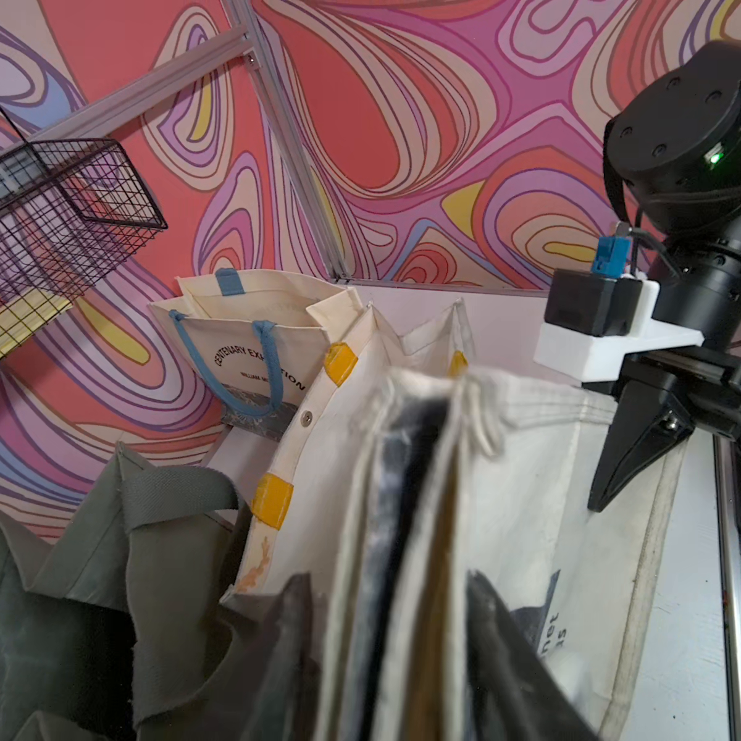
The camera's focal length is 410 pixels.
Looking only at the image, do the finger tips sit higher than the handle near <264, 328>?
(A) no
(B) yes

(A) no

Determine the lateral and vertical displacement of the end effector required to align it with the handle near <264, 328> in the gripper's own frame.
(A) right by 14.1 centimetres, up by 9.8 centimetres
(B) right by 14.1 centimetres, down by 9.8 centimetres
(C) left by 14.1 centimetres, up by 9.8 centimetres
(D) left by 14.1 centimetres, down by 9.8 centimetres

(D) left by 14.1 centimetres, down by 9.8 centimetres

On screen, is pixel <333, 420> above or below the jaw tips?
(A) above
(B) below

(A) above

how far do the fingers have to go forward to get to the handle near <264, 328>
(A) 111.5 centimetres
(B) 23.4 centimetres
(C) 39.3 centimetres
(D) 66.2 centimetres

(C) 39.3 centimetres

